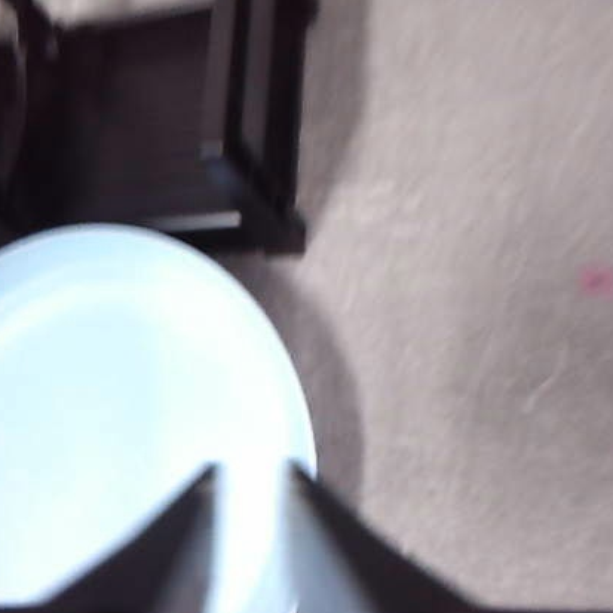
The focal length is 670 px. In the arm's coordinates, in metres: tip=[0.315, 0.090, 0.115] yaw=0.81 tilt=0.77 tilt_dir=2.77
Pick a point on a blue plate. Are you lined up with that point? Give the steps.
Blue plate: pixel (80, 397)
Going straight down, the gripper lands at: (356, 519)
Error right in the picture ≈ -0.110 m
Error up in the picture ≈ 0.050 m
Picture right, in the arm's axes = (cos(yaw), sin(yaw)) = (cos(0.81), sin(0.81)) = (0.689, 0.724)
Picture up, in the arm's axes = (-sin(yaw), cos(yaw)) = (-0.724, 0.689)
Move = error right * picture right + error up * picture up = -0.110 * (0.689, 0.724) + 0.050 * (-0.724, 0.689) = (-0.112, -0.045) m
New position = tip + move = (0.315, 0.090) + (-0.112, -0.045) = (0.203, 0.045) m
Distance to move = sqrt((-0.112)^2 + (-0.045)^2) = 0.121 m
Lined up (within 0.02 m)? 0.121 >= 0.02, so no
